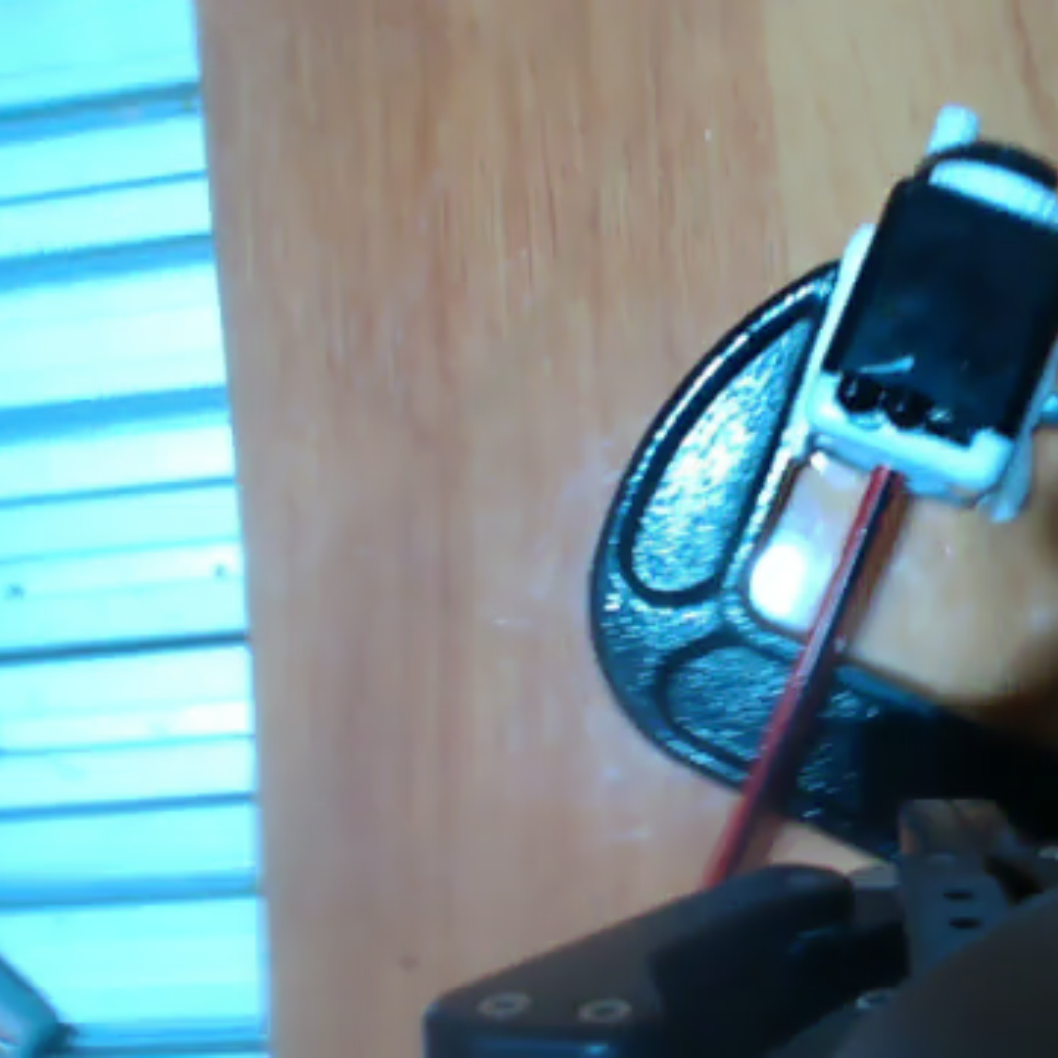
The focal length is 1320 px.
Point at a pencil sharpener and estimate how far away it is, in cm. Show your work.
Position in the image: (941, 348)
Edge pixels: (902, 474), (1003, 146)
Span in pixels = √((1003 - 902)² + (474 - 146)²) = 343 px
Real span ≈ 7.6 cm
Depth = focal length · real span / span in pixels = 1320 · 7.6 / 343 = 29.2 cm
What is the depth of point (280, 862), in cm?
38.1
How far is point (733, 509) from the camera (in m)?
0.355
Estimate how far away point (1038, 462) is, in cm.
36.1
